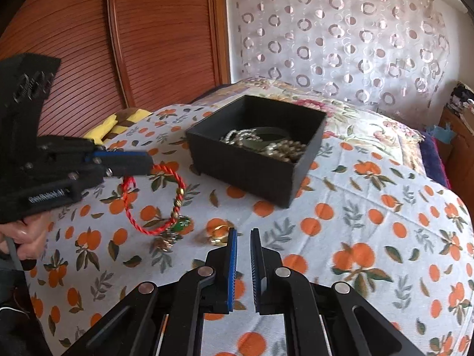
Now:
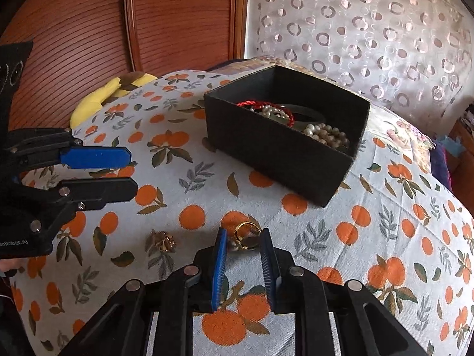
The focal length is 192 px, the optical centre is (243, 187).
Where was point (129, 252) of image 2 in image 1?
[137, 255]
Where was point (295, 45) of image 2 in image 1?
[278, 63]
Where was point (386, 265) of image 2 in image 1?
[352, 250]
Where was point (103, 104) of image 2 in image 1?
[103, 140]
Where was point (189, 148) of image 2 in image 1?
[179, 174]
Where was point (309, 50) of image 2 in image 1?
[291, 65]
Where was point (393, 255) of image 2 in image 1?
[359, 241]
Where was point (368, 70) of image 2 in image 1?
[351, 76]
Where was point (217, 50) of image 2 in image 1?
[202, 78]
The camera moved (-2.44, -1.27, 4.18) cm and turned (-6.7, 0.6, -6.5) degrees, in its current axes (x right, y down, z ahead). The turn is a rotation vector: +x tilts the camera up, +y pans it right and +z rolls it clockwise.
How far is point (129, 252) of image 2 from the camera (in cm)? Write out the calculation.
Same point in image 1: (137, 255)
Lens distortion: too large to triangulate
Depth by eye: about 11.8 cm
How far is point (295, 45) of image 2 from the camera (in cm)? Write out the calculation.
Same point in image 1: (278, 63)
Lens distortion: too large to triangulate
Depth by eye: about 153.4 cm
